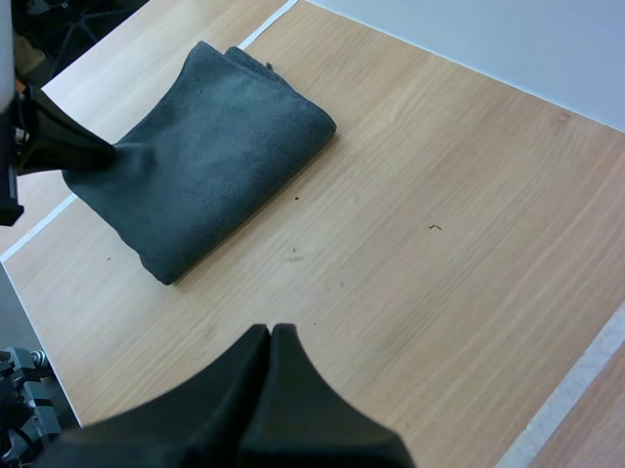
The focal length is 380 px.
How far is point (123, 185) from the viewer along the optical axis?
0.351m

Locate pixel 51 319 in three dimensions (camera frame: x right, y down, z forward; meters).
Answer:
(-0.244, 0.075, 0.344)

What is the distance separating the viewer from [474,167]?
0.997ft

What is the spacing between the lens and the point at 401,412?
0.243m

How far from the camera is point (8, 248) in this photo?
397 mm

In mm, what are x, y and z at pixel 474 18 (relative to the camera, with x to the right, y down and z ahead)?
(155, -217, 370)

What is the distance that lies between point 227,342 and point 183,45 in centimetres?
38.9

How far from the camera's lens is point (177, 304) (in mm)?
318

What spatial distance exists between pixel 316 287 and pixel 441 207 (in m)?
0.116

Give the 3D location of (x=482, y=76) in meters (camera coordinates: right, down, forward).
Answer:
(0.150, -0.146, 0.339)

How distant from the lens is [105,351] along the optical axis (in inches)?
12.43

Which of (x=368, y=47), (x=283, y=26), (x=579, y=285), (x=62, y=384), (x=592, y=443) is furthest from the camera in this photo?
(x=283, y=26)

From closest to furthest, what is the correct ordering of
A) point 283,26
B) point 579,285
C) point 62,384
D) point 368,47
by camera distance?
point 579,285 < point 62,384 < point 368,47 < point 283,26

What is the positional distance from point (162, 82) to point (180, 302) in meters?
0.288

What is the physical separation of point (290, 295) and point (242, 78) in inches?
8.47

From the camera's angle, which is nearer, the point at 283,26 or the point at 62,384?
the point at 62,384

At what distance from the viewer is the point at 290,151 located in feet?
1.063

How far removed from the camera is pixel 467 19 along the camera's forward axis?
37.2 centimetres

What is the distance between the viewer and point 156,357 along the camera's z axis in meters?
0.302

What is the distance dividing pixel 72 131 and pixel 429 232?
0.295 m

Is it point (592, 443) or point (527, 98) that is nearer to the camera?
point (592, 443)

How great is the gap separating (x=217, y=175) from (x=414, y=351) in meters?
0.216

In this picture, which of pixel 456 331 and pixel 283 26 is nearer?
pixel 456 331
